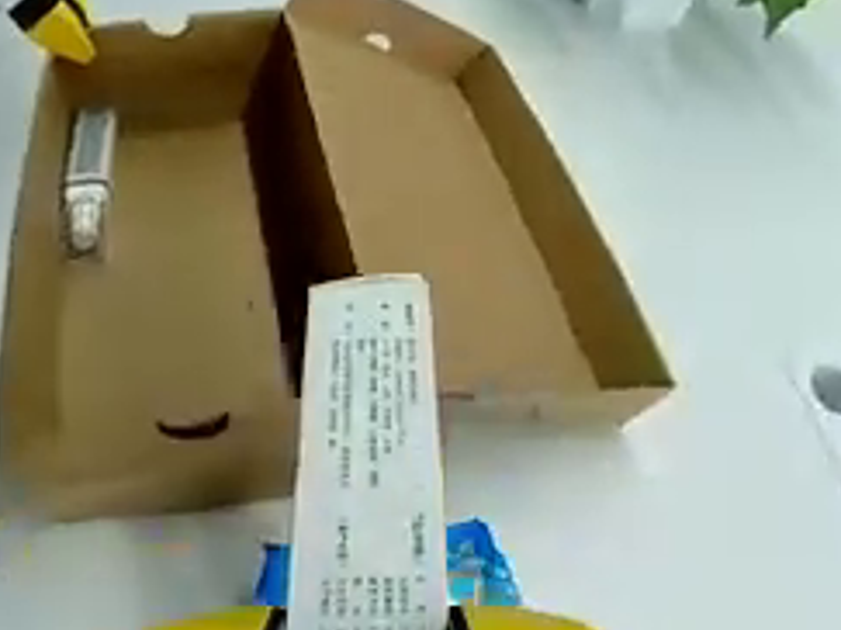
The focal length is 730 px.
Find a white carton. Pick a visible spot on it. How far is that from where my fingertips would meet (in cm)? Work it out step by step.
Where the fingertips would meet: at (427, 586), depth ≈ 12.8 cm
White carton: at (368, 593), depth ≈ 11.4 cm
Forward = object depth - fingertip depth = 11.4 - 12.8 = -1.4 cm
Right of the fingertips ≈ -1.1 cm
Down from the fingertips ≈ -0.5 cm
Total distance = √(forward² + right² + down²) = √((-1.4)² + (-1.1)² + (-0.5)²) = 1.8 cm
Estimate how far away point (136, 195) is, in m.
0.449
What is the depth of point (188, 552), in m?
0.314
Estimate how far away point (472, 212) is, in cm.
42.7
